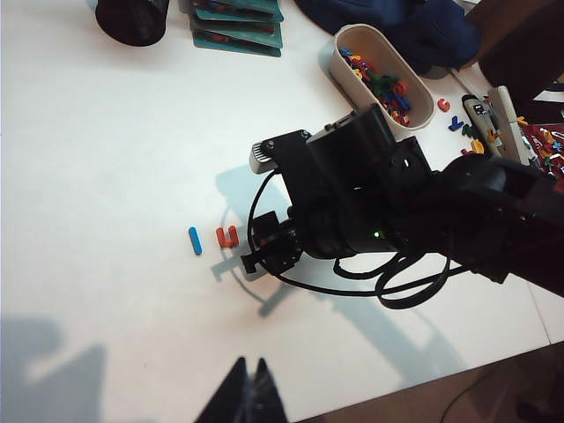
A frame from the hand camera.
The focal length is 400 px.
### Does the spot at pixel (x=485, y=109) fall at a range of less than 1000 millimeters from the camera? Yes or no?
yes

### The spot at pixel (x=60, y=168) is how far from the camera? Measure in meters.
0.413 meters.

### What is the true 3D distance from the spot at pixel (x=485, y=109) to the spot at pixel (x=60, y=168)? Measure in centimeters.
About 67.8 centimeters.

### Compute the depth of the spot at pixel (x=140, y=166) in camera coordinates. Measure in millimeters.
Around 448 millimeters.

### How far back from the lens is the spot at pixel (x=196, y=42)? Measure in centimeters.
I'd say 54.3 centimeters.

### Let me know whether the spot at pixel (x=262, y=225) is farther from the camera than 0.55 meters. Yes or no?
no

